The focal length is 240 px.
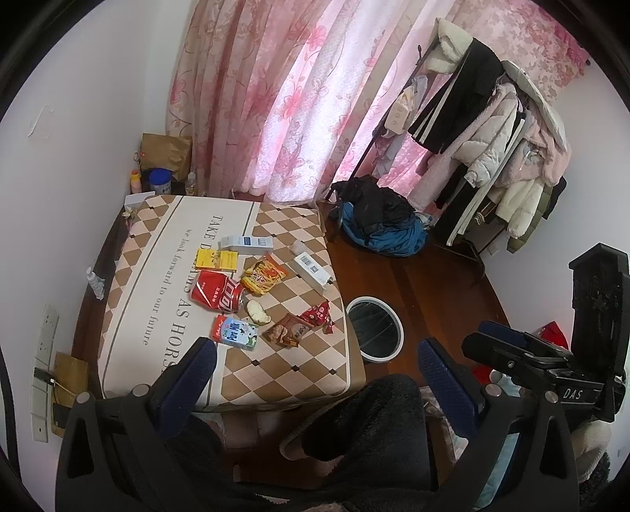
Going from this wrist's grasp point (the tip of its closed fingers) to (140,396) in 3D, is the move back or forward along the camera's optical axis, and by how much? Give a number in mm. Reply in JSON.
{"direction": "back", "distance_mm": 70}

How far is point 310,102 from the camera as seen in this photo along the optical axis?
0.92 metres

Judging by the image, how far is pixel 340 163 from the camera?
1.25 m

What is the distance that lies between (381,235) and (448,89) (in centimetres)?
90.2

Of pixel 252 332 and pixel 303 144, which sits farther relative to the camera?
pixel 303 144

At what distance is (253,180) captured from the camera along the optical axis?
1.33 meters

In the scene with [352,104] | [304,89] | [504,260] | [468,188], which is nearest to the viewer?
[304,89]

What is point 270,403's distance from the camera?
408 mm

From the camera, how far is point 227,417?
671 mm

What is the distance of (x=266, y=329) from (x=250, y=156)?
40.14 inches

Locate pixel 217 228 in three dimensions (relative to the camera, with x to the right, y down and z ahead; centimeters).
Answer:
(-27.0, -10.4, 60.7)

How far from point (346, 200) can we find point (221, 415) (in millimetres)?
1267

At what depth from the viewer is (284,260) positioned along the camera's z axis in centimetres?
62.4

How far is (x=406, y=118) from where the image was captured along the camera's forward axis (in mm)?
918

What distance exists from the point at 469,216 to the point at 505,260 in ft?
2.76

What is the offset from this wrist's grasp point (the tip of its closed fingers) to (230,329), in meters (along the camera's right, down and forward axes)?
(-0.165, 0.084, 0.300)

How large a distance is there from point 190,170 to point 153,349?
3.525 feet

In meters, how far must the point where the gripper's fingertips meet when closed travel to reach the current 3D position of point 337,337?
0.43

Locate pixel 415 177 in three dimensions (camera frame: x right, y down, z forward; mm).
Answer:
(731, -665, 1600)

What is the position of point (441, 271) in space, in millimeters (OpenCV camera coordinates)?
(931, 34, 1645)

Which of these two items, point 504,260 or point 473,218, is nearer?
point 473,218

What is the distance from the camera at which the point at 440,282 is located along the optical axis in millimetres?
1557

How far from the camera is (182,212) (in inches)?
23.50

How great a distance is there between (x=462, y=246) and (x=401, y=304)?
115.2 centimetres

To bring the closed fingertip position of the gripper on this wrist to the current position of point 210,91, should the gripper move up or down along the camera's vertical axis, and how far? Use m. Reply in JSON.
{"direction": "up", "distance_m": 0.770}

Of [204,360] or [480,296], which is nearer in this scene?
[204,360]

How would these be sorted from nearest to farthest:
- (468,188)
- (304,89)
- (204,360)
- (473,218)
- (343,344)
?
(204,360)
(343,344)
(304,89)
(468,188)
(473,218)
